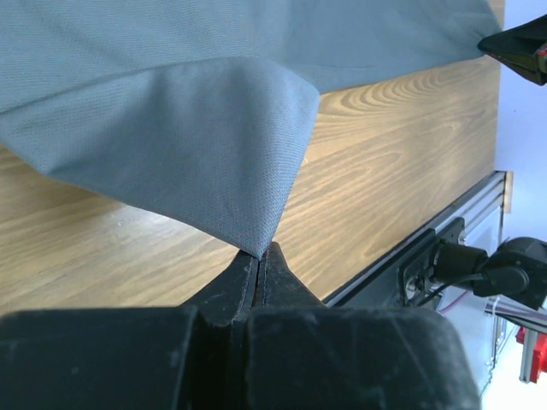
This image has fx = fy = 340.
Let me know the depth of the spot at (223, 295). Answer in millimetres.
85 millimetres
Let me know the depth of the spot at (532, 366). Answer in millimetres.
1182 millimetres
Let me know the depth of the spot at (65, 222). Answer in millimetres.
177 millimetres
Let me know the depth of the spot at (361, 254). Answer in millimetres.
373 millimetres
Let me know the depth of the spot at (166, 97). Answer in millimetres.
190 millimetres
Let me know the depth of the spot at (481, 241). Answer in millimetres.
646 millimetres
